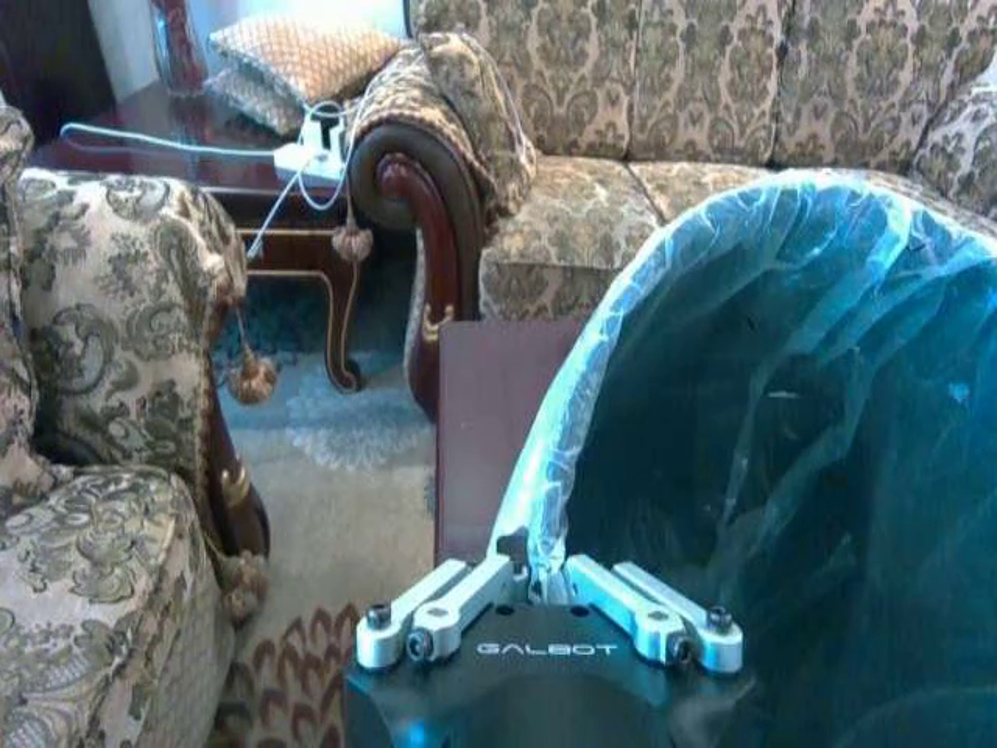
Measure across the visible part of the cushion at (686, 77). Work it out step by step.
True size ≈ 49.1 cm
Opposite edges: (637, 74), (776, 84)
Size in the image = sqrt((776 - 637)^2 + (84 - 74)^2) = 139 px
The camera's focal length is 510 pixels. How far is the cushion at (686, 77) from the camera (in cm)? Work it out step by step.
Depth = focal length * true size / size in the image = 510 * 49.1 / 139 = 180.2 cm
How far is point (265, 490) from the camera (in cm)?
128.8
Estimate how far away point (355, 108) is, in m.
1.283
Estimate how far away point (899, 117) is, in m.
1.749
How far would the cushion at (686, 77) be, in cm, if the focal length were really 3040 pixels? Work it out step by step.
Depth = focal length * true size / size in the image = 3040 * 49.1 / 139 = 1073.8 cm
